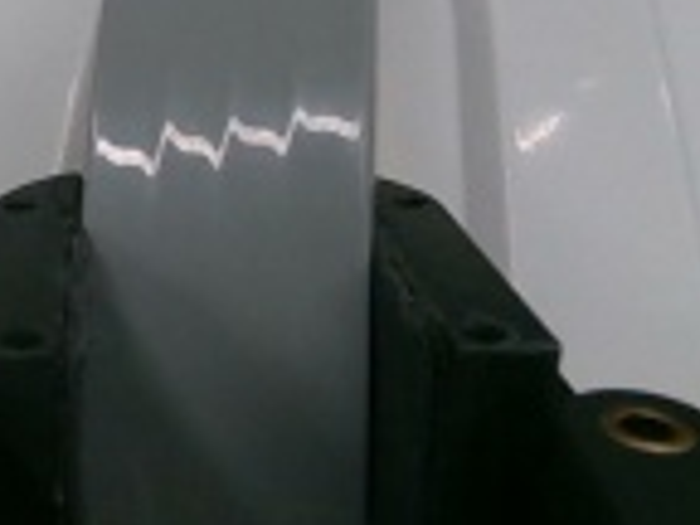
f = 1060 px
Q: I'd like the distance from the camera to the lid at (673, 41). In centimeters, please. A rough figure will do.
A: 23 cm
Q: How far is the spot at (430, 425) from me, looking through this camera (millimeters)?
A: 79 mm
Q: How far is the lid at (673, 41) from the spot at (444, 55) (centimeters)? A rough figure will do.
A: 5 cm
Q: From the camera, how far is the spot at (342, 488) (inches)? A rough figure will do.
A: 4 in
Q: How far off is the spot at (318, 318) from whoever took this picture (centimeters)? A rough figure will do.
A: 9 cm
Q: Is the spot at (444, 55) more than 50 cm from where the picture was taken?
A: nope
